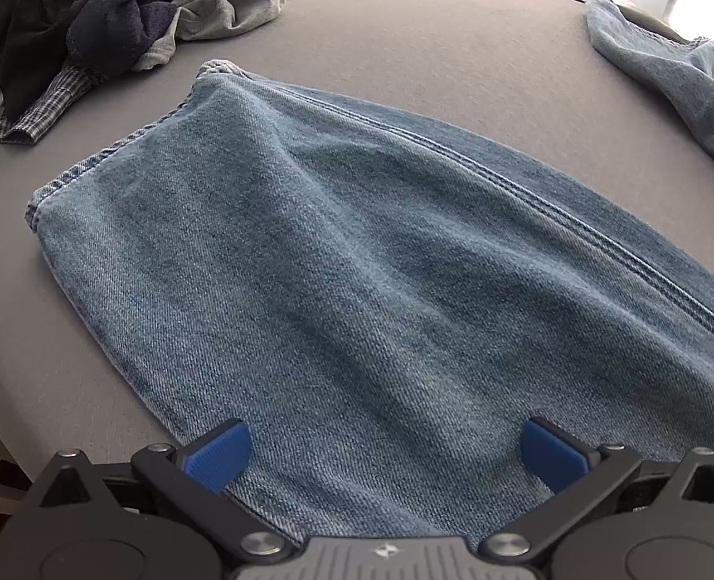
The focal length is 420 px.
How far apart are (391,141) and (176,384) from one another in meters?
0.149

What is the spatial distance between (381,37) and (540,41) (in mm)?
152

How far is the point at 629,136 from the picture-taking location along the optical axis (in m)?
0.236

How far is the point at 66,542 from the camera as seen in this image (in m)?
0.049

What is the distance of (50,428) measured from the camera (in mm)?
158

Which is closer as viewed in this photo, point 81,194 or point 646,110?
point 81,194

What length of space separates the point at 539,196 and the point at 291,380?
13.7 cm

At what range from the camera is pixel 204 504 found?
0.226 ft

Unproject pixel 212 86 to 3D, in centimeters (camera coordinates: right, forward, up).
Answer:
(-9.2, 22.9, 12.9)

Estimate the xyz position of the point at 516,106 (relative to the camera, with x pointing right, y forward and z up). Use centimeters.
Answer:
(10.9, 25.5, 13.0)

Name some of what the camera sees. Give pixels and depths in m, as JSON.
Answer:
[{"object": "grey mattress", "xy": [442, 36], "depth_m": 0.326}, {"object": "faded blue denim jeans", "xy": [330, 276], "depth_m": 0.165}]

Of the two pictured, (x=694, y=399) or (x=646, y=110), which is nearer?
(x=694, y=399)

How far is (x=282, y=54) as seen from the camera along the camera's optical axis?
32.4cm

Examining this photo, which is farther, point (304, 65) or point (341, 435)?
point (304, 65)

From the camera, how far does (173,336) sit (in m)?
0.170

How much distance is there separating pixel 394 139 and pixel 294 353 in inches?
4.50

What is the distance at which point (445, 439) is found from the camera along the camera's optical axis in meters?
0.129

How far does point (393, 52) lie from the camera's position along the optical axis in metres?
0.308
